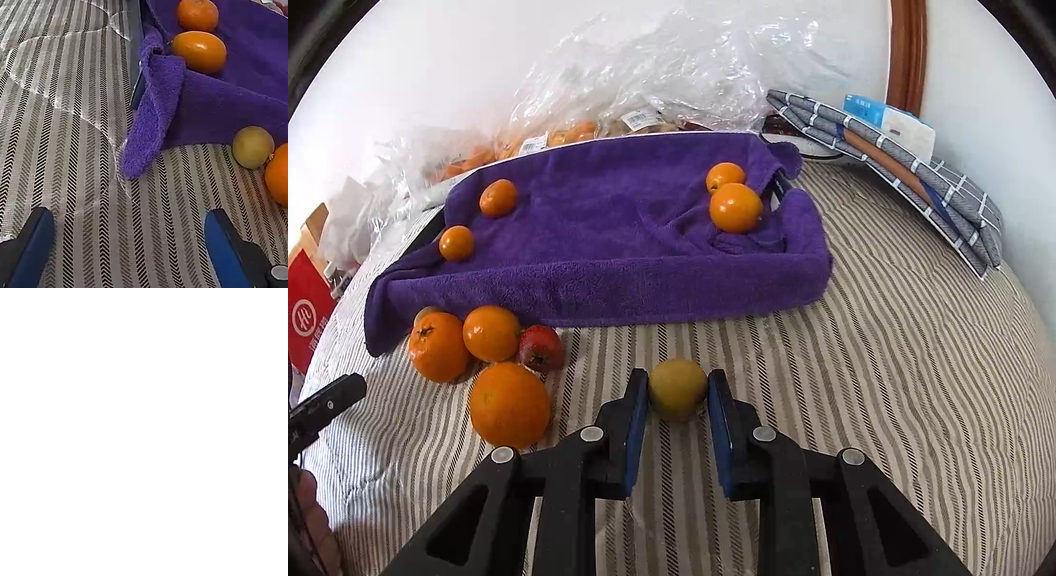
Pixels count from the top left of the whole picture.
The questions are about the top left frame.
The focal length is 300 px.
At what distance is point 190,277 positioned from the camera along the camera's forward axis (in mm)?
125

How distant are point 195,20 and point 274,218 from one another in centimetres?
18.3

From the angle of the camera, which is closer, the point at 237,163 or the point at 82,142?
the point at 82,142

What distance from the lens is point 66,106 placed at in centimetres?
16.7

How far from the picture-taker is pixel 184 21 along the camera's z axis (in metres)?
0.258

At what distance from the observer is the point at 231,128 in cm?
17.9

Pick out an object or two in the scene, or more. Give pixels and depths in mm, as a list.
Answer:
- tray [282,72]: 273 mm

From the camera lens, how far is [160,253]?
12.9 cm

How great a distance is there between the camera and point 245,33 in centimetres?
31.4

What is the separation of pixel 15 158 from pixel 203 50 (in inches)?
5.88

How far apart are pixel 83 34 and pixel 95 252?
16.8cm

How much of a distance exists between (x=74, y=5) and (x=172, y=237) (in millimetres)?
217

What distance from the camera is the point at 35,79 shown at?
0.174 metres

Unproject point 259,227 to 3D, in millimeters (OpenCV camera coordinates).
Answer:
(65, 47, 157)

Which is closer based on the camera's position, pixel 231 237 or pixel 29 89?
pixel 231 237

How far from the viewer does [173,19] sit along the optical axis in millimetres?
270

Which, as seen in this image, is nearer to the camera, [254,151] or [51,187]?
[51,187]

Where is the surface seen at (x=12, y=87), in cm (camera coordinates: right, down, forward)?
(-7.8, -3.4, 16.4)
